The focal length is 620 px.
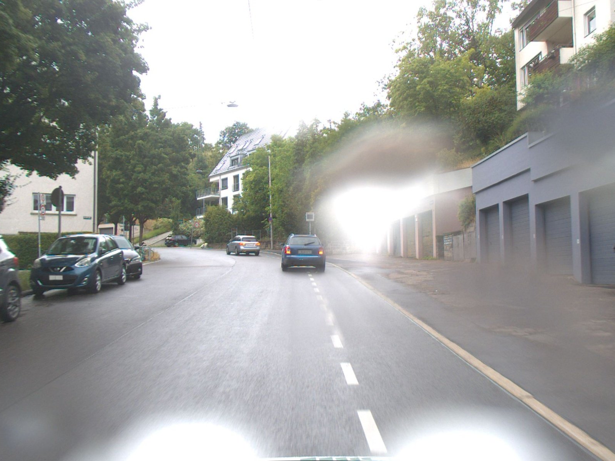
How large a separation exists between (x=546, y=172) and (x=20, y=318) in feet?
46.8

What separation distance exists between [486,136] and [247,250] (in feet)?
61.2

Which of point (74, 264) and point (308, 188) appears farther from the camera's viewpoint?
point (308, 188)

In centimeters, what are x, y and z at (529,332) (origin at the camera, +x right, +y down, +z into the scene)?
(324, 142, 900)

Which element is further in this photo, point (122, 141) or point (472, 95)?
point (122, 141)

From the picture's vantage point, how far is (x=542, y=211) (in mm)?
19161

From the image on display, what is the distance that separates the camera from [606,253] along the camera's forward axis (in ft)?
50.6

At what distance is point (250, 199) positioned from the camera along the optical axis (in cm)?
6799

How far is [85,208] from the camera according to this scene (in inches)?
1739

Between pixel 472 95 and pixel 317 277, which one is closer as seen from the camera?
pixel 317 277

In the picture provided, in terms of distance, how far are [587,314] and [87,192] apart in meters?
39.9

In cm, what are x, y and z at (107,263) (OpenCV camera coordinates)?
(-556, 88, 1736)

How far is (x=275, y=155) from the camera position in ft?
226

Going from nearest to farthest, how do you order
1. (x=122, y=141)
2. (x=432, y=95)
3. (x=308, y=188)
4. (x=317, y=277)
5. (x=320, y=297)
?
(x=320, y=297)
(x=317, y=277)
(x=432, y=95)
(x=122, y=141)
(x=308, y=188)

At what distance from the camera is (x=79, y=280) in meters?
16.1

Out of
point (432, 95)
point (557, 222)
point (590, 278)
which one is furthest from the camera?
point (432, 95)

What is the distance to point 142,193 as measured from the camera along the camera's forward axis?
43.3 metres

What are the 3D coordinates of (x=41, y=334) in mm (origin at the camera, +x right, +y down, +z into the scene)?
(-4126, 1540, 9697)

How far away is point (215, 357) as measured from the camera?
748 cm

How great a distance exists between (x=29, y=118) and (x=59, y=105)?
4088 millimetres

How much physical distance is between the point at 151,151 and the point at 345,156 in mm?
27571

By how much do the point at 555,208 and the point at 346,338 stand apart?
462 inches

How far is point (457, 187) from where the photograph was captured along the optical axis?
3220 cm
